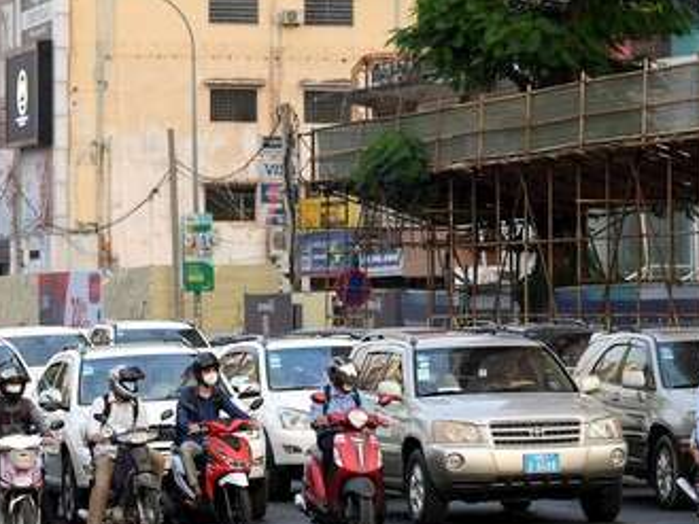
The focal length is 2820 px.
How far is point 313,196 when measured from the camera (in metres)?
66.6

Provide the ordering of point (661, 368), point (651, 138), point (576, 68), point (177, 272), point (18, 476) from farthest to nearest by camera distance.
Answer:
point (177, 272), point (576, 68), point (651, 138), point (661, 368), point (18, 476)

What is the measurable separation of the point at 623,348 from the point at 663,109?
12.9 meters

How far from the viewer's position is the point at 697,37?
61468 millimetres

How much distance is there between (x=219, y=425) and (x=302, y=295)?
1727 inches

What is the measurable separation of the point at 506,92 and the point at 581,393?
26.7 m

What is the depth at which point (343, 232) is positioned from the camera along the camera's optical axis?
6829 centimetres

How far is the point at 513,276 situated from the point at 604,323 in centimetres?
1012

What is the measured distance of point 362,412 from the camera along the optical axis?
23984 millimetres

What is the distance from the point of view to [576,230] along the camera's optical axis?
48.3 metres

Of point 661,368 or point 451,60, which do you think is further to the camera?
point 451,60

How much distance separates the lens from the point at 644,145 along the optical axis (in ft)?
137

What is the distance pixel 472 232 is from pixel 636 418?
2408cm

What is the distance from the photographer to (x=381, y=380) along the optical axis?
26648 millimetres

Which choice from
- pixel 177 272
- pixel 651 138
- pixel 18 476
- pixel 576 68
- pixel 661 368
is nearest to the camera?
pixel 18 476

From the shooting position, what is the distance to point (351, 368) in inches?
975

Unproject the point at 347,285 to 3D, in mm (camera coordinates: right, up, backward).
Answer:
(-39, -422, -50915)

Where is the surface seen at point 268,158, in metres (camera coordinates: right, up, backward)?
(-1.93, 2.50, -67.46)

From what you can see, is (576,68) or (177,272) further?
(177,272)

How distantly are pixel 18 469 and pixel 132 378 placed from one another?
1589 millimetres

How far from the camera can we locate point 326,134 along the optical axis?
55916 millimetres

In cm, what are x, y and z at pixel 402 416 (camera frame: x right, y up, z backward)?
(48, -141, -2572)

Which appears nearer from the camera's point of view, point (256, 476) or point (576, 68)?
point (256, 476)
